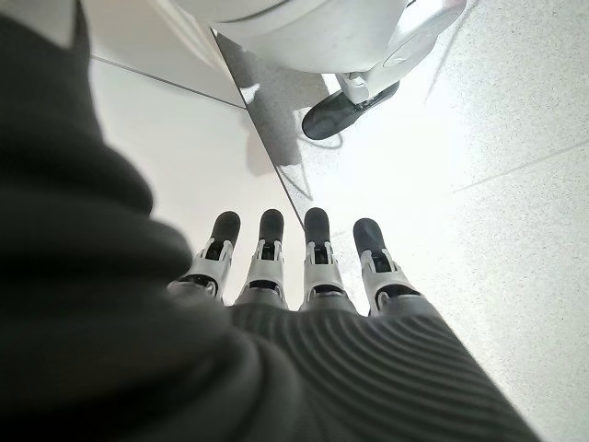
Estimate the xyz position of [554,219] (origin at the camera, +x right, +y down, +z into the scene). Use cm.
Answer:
(52.3, -0.3, 49.7)

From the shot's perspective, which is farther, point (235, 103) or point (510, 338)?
point (510, 338)

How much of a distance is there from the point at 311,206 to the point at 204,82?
32.3 centimetres

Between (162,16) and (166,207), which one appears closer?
(166,207)

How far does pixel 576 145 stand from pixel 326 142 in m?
0.43

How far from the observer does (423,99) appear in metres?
0.50

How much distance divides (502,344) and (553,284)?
0.15 meters

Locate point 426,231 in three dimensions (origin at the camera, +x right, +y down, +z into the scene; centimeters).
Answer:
(31.4, 2.0, 55.2)

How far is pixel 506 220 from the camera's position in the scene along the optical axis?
51.7cm

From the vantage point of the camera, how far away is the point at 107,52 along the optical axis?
201 mm

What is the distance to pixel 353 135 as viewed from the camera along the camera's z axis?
1.772 feet

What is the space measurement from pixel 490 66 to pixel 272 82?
38.3 centimetres

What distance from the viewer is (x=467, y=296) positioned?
21.97 inches

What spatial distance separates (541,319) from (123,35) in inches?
31.82

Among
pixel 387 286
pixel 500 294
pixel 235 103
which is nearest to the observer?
pixel 387 286

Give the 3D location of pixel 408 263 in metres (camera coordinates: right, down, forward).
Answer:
(0.287, 0.088, 0.572)

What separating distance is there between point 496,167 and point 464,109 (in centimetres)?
12.3

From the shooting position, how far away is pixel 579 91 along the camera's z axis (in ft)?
1.45

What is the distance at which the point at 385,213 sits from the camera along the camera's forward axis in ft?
1.84

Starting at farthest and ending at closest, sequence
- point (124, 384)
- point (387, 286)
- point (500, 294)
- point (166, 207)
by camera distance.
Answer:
1. point (500, 294)
2. point (166, 207)
3. point (387, 286)
4. point (124, 384)

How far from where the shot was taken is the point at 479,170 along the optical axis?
1.674ft

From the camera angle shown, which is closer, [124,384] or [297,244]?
[124,384]

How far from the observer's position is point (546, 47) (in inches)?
17.35
